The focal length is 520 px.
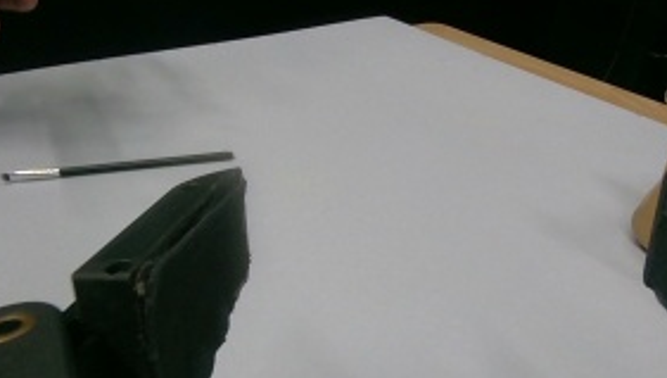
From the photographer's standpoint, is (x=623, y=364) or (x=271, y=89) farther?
(x=271, y=89)

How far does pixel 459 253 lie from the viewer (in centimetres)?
29.2

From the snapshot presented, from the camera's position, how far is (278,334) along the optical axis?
0.823 feet

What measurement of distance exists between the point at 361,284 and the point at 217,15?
1039 millimetres

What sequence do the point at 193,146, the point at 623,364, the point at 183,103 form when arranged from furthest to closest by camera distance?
the point at 183,103, the point at 193,146, the point at 623,364

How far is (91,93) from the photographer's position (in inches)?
19.80

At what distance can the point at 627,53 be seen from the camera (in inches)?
57.25

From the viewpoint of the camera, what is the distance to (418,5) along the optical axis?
1485 mm

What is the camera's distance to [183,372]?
78 millimetres

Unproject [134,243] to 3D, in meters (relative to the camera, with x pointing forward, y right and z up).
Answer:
(0.075, -0.027, -0.007)

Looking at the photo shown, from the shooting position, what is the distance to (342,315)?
0.846 ft

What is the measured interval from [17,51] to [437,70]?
862 millimetres

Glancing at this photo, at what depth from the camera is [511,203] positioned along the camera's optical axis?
13.06 inches

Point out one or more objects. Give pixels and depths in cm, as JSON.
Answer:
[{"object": "brush", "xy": [108, 167], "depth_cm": 38.2}]

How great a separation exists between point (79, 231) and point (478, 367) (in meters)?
0.24

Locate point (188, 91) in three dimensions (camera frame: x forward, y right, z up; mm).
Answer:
(503, -134, 92)

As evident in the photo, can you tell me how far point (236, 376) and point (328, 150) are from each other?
0.669 feet
